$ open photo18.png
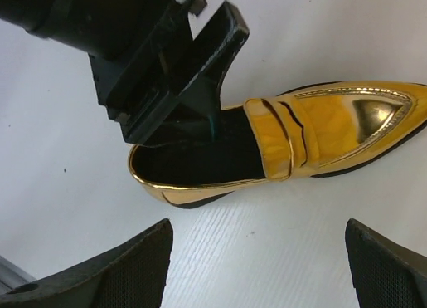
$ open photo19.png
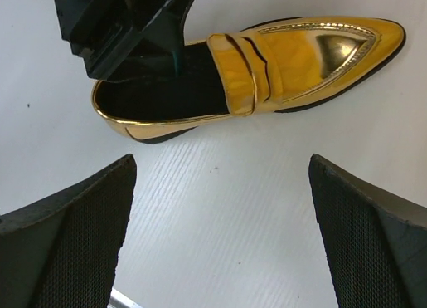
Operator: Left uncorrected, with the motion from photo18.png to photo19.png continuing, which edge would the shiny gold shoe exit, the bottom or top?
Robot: Top
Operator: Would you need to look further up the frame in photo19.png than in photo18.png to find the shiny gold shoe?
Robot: Yes
